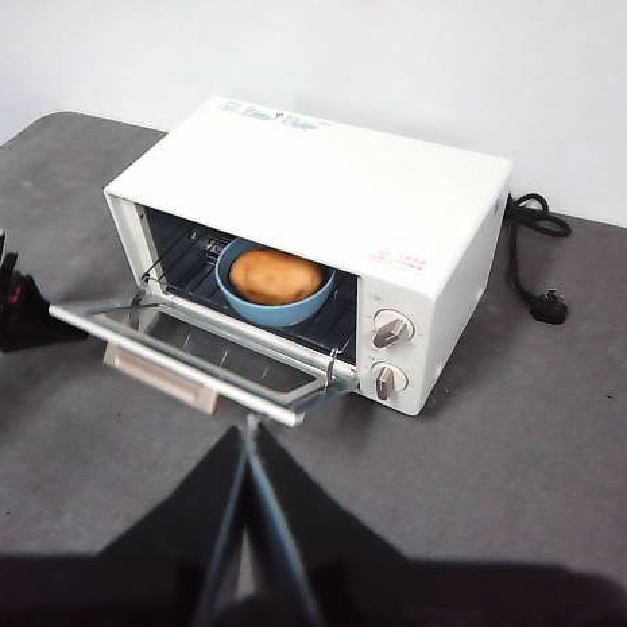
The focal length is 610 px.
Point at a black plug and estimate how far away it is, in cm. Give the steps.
Position in the image: (548, 309)
Opposite edges: (541, 294), (556, 324)
Size in the image = sqrt((556 - 541)**2 + (324 - 294)**2) = 34 px
Real size ~ 3.9 cm
Distance from the camera = focal length * real size / size in the image = 610 * 3.9 / 34 = 70.0 cm
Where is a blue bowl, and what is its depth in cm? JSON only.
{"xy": [293, 313], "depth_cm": 60.2}
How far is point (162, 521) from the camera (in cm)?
8.8
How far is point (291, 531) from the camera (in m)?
0.086
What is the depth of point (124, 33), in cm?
96.8
